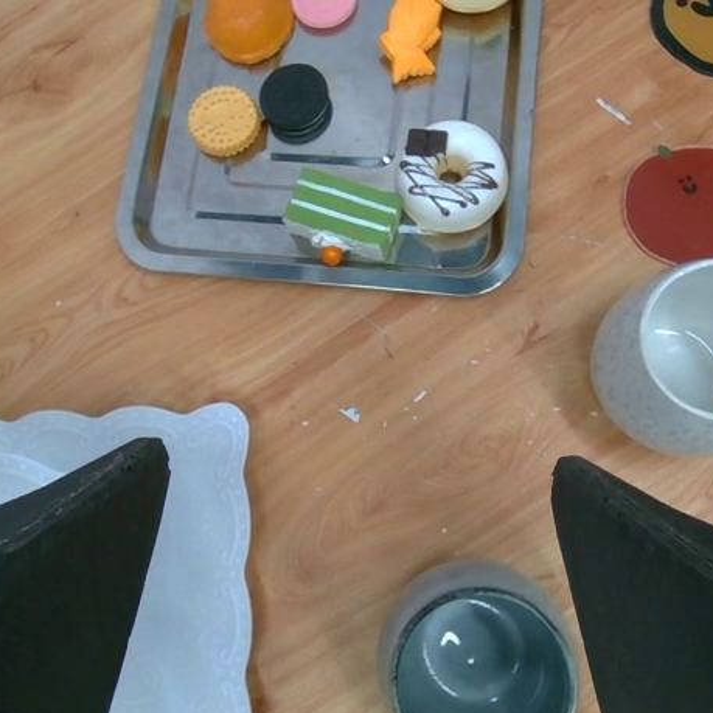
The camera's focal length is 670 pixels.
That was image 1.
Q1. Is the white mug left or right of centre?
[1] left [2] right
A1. [2] right

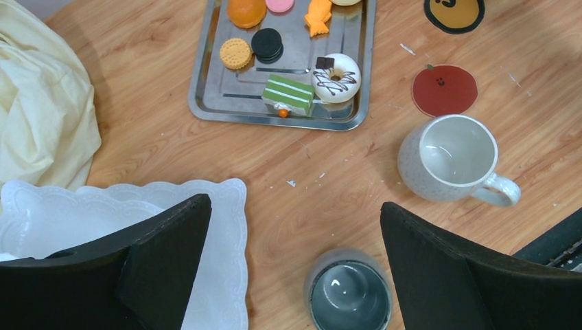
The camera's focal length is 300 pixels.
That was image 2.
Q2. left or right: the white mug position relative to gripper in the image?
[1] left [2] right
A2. [2] right

